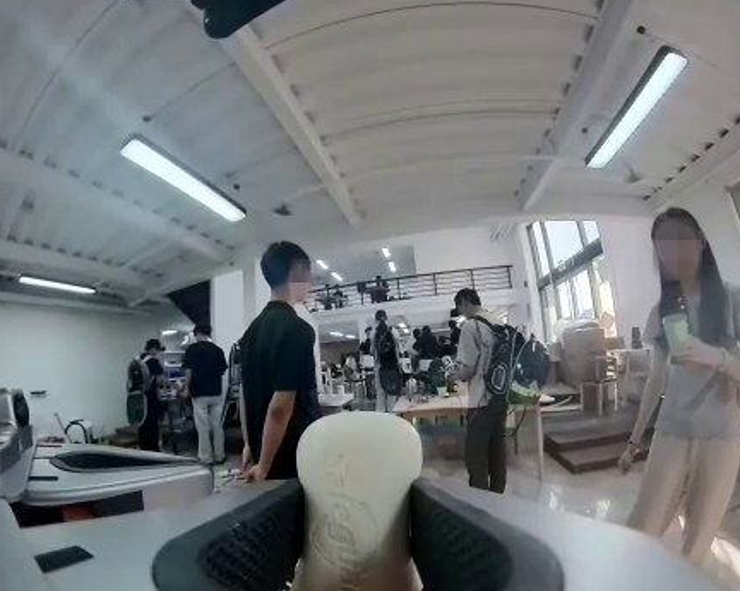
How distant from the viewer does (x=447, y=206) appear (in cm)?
295.6

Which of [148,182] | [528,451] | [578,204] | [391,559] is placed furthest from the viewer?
[578,204]

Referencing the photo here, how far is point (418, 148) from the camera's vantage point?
2187mm

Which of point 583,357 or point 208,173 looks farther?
point 583,357

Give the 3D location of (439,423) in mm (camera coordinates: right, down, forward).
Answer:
(854, 1507, 2806)

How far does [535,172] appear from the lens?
232.7 cm

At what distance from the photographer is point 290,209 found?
2.71 meters

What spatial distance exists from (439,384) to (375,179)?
2.15 m

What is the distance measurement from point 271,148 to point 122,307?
389.7 centimetres

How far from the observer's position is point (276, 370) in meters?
0.79

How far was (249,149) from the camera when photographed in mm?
1882

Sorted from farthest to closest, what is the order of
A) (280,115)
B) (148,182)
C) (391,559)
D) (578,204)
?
1. (578,204)
2. (148,182)
3. (280,115)
4. (391,559)

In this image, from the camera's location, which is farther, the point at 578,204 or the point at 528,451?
the point at 578,204

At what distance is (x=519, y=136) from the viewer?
200.6cm

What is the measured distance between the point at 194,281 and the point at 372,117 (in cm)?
314.1

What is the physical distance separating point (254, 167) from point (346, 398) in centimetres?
237.9

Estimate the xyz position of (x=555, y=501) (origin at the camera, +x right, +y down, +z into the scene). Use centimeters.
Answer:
(144.4, 144.7, 132.5)

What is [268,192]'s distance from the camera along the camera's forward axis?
240.3 centimetres

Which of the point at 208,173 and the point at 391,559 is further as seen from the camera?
the point at 208,173

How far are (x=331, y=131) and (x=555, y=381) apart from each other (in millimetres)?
4241

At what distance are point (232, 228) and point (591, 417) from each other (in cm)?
478.9

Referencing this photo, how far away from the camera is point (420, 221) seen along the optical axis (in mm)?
2991

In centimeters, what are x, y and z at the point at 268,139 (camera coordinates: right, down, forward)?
(-74.5, -121.2, 183.3)
